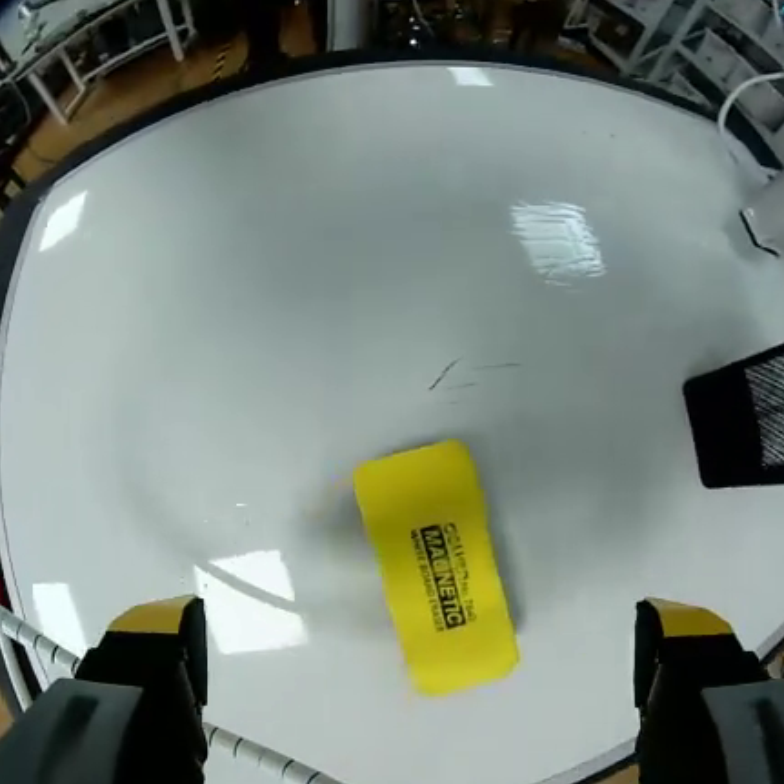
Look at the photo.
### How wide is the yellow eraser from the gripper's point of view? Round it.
2 inches

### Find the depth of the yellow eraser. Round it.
6 inches

